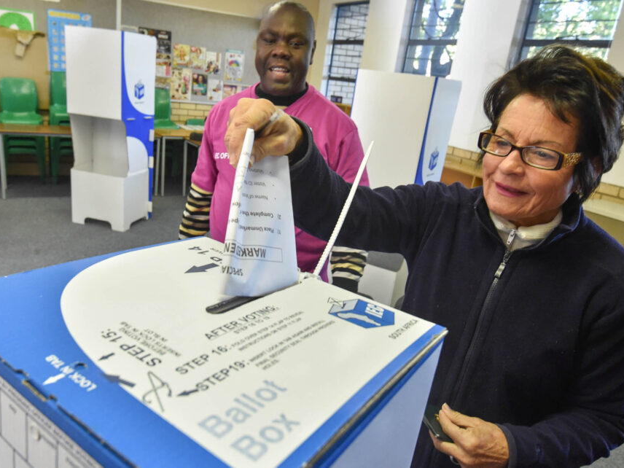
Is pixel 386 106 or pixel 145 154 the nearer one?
pixel 386 106

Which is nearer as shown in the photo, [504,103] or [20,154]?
[504,103]

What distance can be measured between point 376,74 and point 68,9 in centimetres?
466

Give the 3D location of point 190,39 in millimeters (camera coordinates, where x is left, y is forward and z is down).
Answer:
(1619, 5986, -2592)

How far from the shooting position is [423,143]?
2110 millimetres

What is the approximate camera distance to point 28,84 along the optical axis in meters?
5.08

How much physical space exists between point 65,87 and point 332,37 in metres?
3.82

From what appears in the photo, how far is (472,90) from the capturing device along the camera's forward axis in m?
4.73

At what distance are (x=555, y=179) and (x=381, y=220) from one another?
1.06 ft

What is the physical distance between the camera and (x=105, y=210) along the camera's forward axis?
4036 mm

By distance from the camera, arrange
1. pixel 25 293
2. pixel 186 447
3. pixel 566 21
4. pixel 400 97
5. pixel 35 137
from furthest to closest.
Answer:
pixel 35 137, pixel 566 21, pixel 400 97, pixel 25 293, pixel 186 447

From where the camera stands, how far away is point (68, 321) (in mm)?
408

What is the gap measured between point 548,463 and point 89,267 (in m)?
0.80

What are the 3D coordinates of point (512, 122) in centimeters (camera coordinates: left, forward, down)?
(-36, 81, -20)

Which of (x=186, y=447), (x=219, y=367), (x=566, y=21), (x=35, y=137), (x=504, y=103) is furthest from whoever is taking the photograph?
(x=35, y=137)

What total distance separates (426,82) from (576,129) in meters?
1.34

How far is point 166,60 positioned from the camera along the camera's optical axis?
5872mm

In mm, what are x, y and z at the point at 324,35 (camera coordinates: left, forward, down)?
(-185, 6891, -3049)

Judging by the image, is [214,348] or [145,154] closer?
[214,348]

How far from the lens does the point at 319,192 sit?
0.80 metres

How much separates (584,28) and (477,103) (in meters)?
1.09

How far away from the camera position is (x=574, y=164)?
30.8 inches

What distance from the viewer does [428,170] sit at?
88.7 inches
